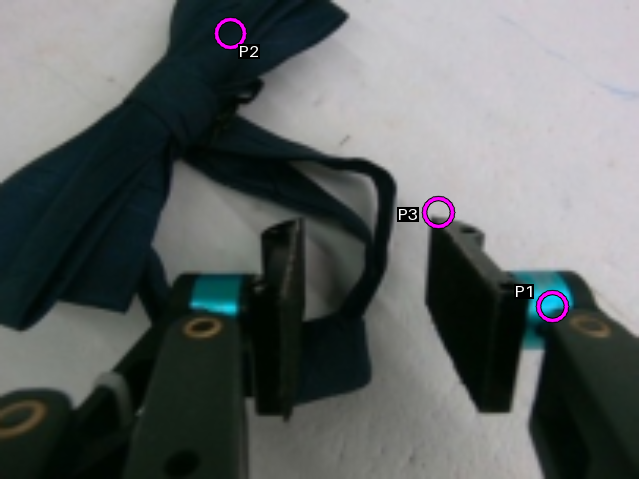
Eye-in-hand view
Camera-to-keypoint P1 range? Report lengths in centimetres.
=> 7.1 centimetres
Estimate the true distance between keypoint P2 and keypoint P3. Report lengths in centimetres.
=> 7.4 centimetres
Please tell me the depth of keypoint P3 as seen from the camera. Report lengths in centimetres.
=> 12.6 centimetres
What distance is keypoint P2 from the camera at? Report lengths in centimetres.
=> 10.8 centimetres
